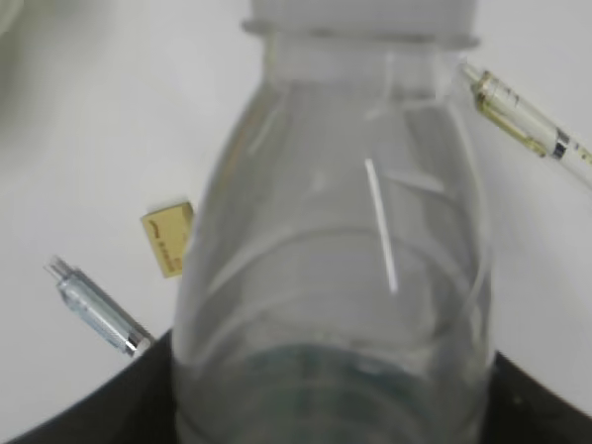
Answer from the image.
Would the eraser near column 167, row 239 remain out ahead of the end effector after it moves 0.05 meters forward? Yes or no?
Yes
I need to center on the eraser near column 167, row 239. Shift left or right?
Left, that's it.
